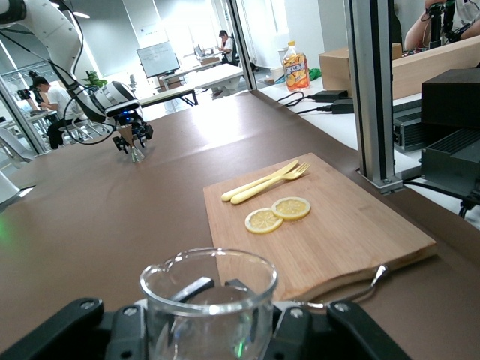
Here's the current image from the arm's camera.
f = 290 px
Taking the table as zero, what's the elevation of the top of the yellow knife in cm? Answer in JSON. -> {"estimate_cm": 2.7}
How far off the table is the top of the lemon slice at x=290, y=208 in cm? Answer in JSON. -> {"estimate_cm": 2.5}
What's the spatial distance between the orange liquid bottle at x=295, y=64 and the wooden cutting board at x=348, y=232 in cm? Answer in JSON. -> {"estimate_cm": 103.5}
